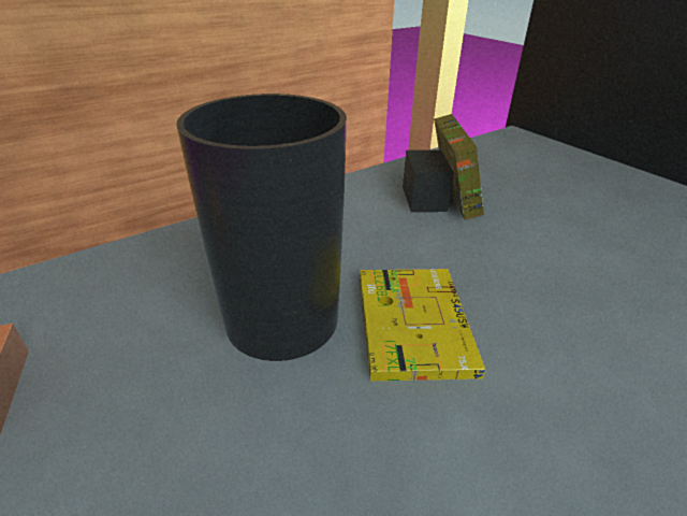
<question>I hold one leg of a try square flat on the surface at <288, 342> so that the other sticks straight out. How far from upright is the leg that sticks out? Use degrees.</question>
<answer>87</answer>
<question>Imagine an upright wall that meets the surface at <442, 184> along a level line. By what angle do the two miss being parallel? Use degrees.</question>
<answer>0</answer>
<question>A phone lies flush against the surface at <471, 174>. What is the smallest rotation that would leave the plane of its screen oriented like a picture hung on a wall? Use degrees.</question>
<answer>0</answer>
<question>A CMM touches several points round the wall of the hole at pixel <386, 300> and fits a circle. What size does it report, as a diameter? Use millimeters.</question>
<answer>11</answer>
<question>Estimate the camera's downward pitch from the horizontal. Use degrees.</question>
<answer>35</answer>
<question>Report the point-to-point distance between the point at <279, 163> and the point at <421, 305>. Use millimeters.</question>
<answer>172</answer>
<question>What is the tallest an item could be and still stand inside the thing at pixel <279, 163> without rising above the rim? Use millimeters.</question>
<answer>149</answer>
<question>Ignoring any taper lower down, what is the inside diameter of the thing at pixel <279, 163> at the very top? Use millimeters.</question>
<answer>87</answer>
